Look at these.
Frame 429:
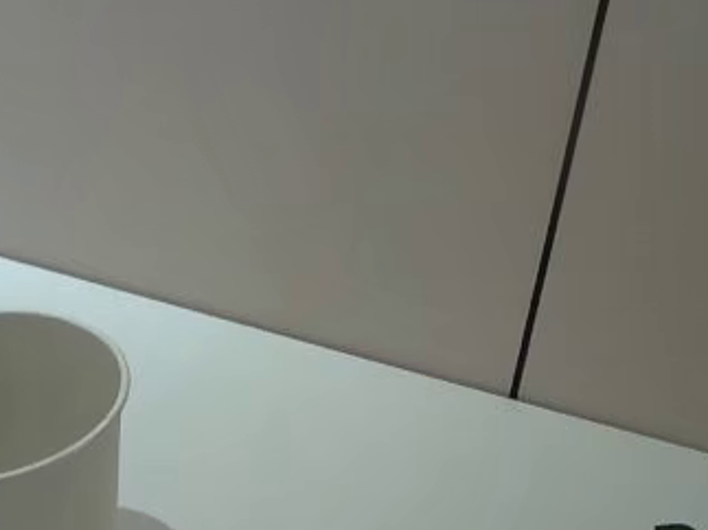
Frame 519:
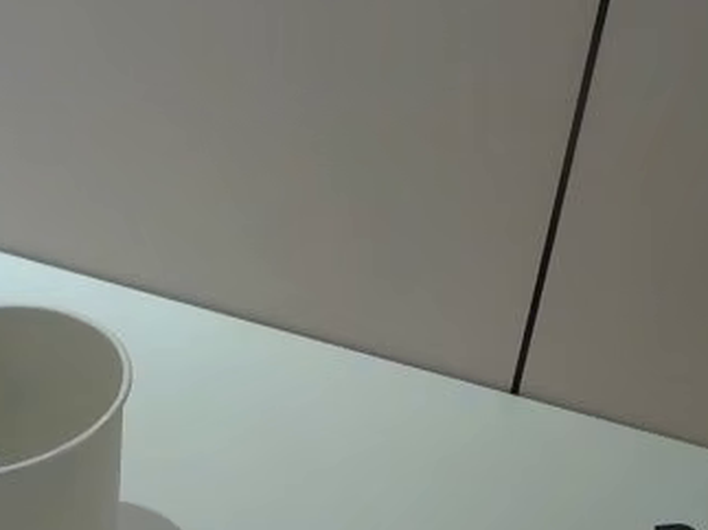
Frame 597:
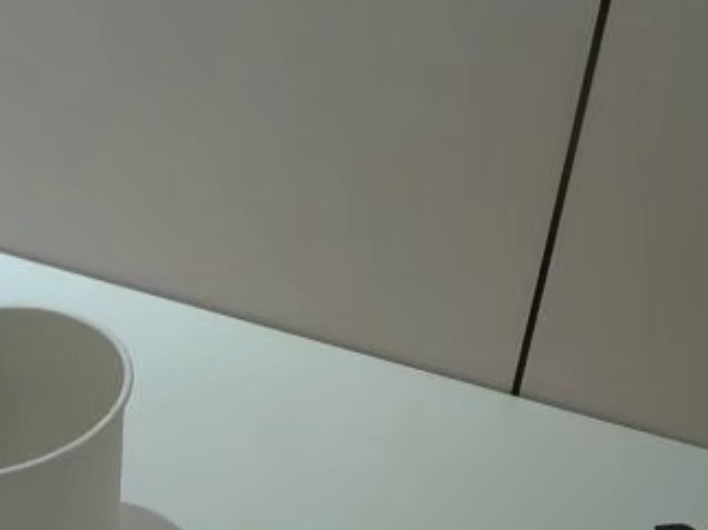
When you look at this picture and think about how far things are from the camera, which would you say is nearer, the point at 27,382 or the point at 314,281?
The point at 27,382.
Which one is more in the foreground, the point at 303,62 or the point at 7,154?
The point at 303,62.
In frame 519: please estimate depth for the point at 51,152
20.4 inches.
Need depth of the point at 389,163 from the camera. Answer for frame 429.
17.5 inches.
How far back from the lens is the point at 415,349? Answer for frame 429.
19.4 inches.
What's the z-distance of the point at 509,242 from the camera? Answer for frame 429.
17.3 inches.
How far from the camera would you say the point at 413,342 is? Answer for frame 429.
19.3 inches.
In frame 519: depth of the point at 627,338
17.4 inches.
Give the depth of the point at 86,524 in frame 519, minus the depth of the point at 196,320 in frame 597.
-8.8 inches.
